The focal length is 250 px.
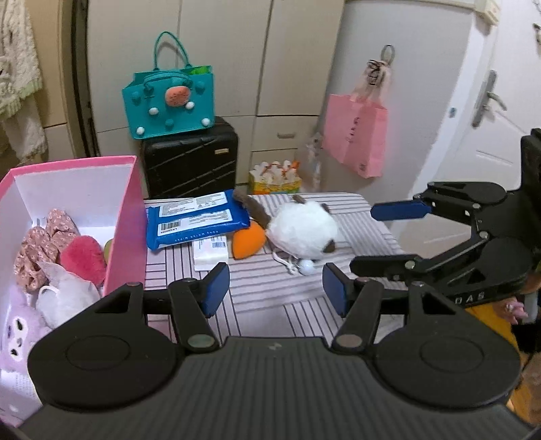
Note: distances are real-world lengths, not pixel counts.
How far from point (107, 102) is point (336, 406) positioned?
3.375 feet

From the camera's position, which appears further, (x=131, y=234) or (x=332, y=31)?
(x=332, y=31)

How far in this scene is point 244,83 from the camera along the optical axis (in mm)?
930

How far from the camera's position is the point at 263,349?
53 millimetres

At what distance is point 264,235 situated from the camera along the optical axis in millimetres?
296

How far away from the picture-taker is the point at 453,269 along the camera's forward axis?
0.126 metres

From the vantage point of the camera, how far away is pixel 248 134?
1101mm

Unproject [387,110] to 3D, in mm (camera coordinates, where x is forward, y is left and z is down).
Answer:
(773, -401, -344)

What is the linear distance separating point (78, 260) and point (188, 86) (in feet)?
2.106

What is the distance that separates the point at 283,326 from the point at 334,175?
3.189 feet

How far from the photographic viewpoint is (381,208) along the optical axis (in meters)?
0.216

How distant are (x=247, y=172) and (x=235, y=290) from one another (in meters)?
1.018

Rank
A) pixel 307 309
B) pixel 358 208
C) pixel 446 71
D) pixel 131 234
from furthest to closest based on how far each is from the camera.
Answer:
1. pixel 446 71
2. pixel 358 208
3. pixel 307 309
4. pixel 131 234

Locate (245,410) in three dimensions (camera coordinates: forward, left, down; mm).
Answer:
(34, 5, 36)

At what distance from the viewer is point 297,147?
126.4cm

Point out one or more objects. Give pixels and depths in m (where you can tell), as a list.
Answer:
- black suitcase (189, 162): 0.819 m
- teal bag (169, 102): 0.655 m
- striped table (271, 305): 0.257 m
- purple plush (17, 330)
- pink bag (355, 135): 0.869 m
- pink box (127, 220): 0.197 m

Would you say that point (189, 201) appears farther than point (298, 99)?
No

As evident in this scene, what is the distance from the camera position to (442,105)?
0.568 meters
